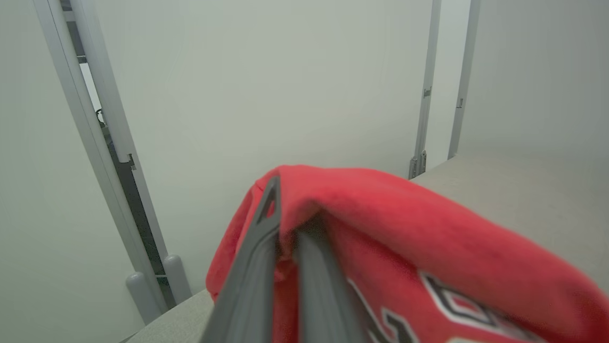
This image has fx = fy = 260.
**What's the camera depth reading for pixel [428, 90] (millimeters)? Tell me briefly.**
Close to 1019 mm.

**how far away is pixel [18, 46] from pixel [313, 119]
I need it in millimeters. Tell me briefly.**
591 mm or so.

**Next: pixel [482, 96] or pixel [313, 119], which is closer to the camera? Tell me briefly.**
Pixel [313, 119] is nearer the lens.

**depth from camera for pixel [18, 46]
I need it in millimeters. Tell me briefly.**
About 336 mm.

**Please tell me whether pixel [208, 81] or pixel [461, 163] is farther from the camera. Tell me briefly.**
Farther: pixel [461, 163]

